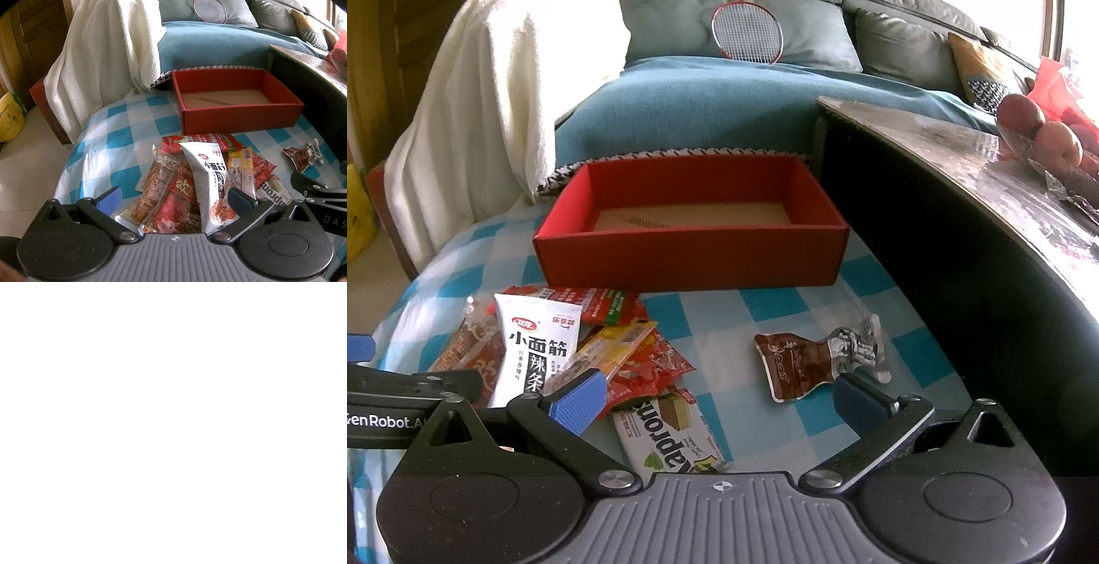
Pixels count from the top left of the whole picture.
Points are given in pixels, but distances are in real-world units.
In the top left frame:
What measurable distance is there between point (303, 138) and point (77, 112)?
61.4 cm

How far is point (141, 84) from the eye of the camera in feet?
1.288

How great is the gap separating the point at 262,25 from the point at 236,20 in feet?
1.026

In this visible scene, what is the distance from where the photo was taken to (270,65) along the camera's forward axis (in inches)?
16.19

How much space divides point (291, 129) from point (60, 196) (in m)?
0.535

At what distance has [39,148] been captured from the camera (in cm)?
78.2

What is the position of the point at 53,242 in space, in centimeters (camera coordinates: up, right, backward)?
(-3.8, -5.0, -4.4)

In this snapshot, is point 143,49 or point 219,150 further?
point 143,49

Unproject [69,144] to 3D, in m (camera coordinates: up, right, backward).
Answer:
(0.024, -0.401, -0.523)

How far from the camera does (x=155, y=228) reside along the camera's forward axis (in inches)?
7.10

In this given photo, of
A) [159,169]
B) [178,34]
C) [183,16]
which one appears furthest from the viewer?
[183,16]

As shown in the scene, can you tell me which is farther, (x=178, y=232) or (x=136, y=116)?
(x=136, y=116)

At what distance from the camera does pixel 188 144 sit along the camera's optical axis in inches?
8.95

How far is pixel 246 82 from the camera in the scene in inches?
16.38

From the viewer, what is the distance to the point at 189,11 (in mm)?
650

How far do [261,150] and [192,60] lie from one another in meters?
0.277

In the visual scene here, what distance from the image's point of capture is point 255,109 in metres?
0.272
